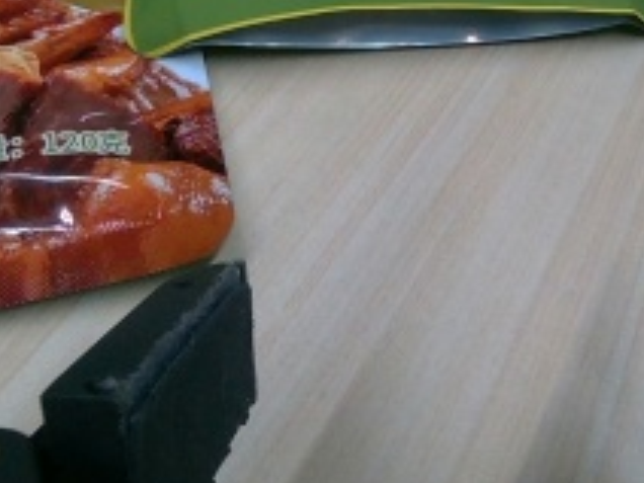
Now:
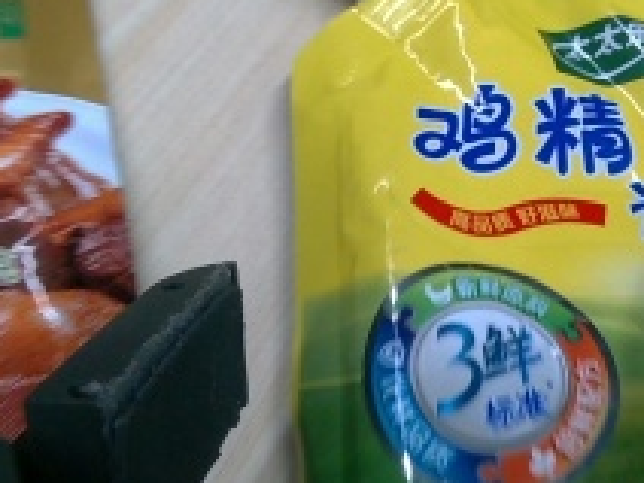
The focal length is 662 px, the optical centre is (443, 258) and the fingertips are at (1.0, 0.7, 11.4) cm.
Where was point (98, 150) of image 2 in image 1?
[190, 64]
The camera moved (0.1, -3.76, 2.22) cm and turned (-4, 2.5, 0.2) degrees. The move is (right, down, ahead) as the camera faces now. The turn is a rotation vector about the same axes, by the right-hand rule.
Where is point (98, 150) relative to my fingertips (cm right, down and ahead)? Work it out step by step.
Same point in image 1: (190, 64)
Lens distortion: small
Without the rotation = (190, 64) rotated by (4, -2.5, -0.2) degrees = (149, 10)
Parallax in y = 10 − 150 = -140 px
Pixels from centre = 10 − 258 = -248 px
Depth = (focal length × move down − pixels from centre × move ahead) / parallax = (662 × (-3.76) − (-248) × 2.22) / (-140) = (-2489.12 − (-550.56)) / (-140) = -1938.56 / (-140) = 13.8 cm
Right of the camera = (x − centre x) × depth / focal length = (98 − 443) × 13.8 / 662 = -7.2 cm
Down from the camera = (y − centre y) × depth / focal length = (150 − 258) × 13.8 / 662 = -2.3 cm
From the fingertips = (right, down, depth) − fingertips = (-7.2, -2.3, 13.8) − (1.0, 0.7, 11.4) = (-8.2, -3.0, 2.4) cm
Would the fingertips close on that exact spot? no
